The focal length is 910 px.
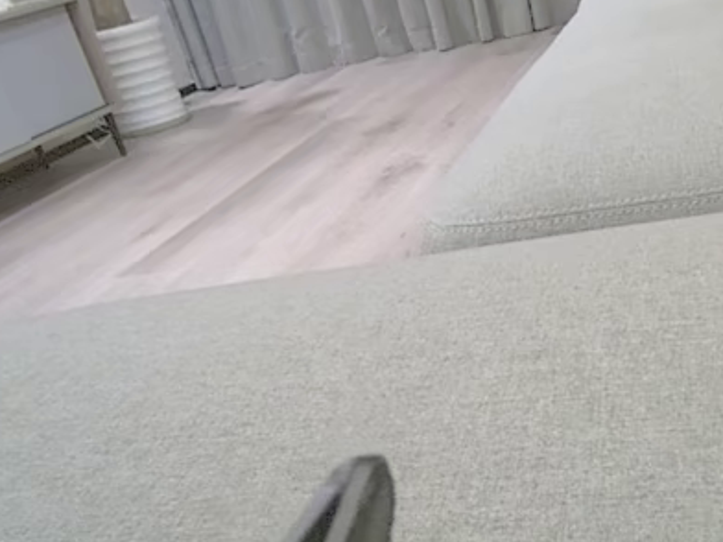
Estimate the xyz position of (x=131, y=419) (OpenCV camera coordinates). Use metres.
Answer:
(-0.090, 0.061, 0.387)

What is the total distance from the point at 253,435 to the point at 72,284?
70.95 inches

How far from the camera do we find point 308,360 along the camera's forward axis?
390mm

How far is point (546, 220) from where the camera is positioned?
661 mm

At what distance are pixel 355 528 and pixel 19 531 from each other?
0.272 metres

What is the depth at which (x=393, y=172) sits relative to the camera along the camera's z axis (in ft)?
7.394

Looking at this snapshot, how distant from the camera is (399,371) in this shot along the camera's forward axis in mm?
353

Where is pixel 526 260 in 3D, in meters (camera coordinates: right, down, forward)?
(0.080, -0.006, 0.446)

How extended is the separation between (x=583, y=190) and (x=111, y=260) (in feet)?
5.400

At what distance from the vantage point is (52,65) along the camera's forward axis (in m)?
3.079

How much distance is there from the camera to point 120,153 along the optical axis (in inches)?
131.65

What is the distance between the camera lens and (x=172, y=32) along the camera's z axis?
430.6cm

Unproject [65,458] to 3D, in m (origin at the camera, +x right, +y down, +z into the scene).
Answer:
(-0.112, 0.073, 0.374)

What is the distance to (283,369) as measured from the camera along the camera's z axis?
0.390 metres

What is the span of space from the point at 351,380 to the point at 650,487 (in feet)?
0.474

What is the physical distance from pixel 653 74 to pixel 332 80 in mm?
3008

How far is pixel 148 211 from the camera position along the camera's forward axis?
2499 millimetres
